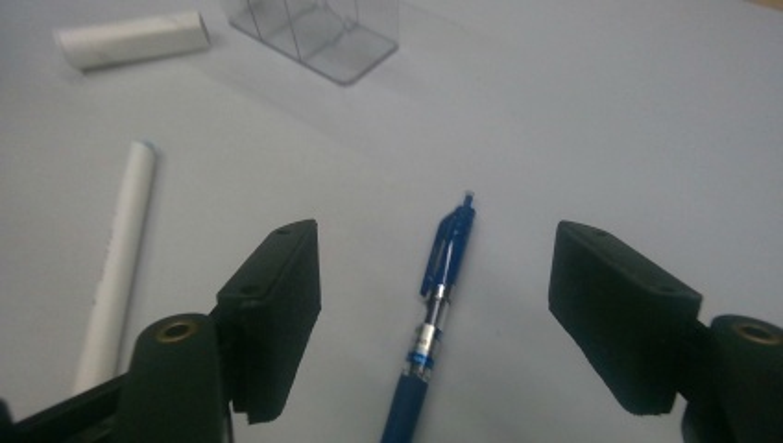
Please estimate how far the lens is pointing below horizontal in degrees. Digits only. 57
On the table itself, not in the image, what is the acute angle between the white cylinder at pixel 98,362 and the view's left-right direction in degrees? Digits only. 80
